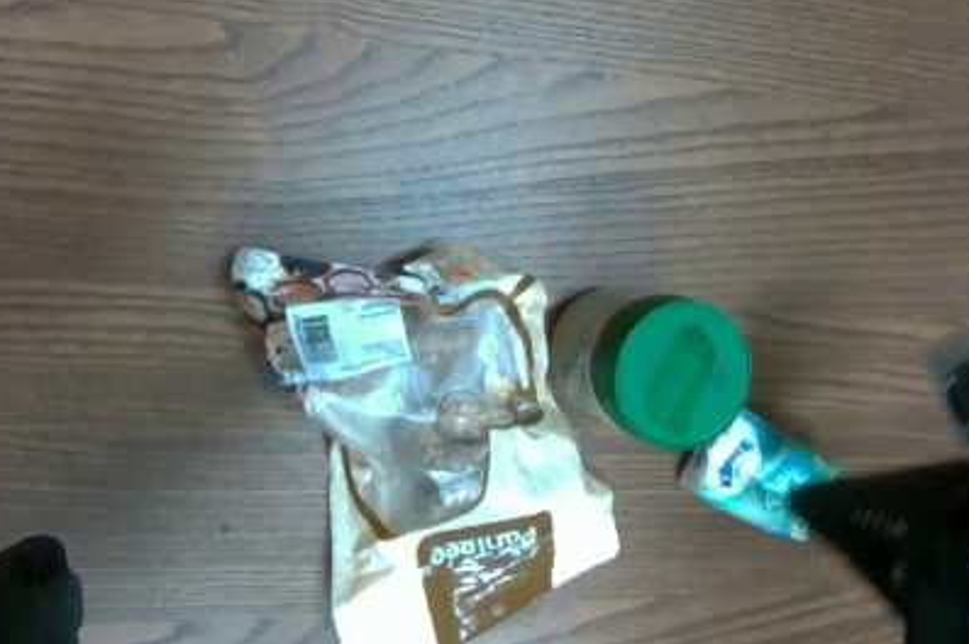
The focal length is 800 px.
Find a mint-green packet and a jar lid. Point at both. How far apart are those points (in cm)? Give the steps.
Mint-green packet: at (752, 464), depth ≈ 40.4 cm
Jar lid: at (670, 354), depth ≈ 34.1 cm
Difference in the image plane ≈ 8.3 cm
Depth difference = 40.4 − 34.1 = 6.3 cm
Straight-line distance = √(difference in the image plane² + depth difference²) = √(8.3² + 6.3²) = 10.4 cm
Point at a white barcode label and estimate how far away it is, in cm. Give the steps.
Position in the image: (345, 330)
Edges: (297, 346), (405, 326)
Size in the image = √((405 − 297)² + (346 − 326)²) = 110 px
True size ≈ 4.8 cm
Distance = focal length × true size ÷ size in the image = 800 × 4.8 ÷ 110 = 34.9 cm
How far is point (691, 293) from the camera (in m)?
0.43
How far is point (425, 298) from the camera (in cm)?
35.6
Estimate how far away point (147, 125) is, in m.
0.36
